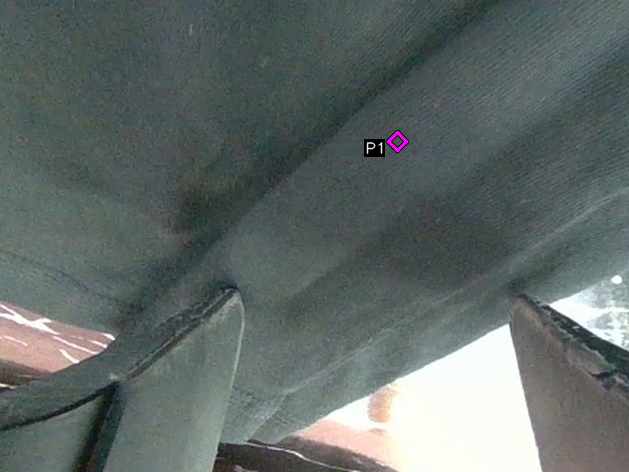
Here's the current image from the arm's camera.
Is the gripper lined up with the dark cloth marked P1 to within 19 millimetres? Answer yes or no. No.
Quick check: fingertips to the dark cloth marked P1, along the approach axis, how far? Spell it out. Ten millimetres.
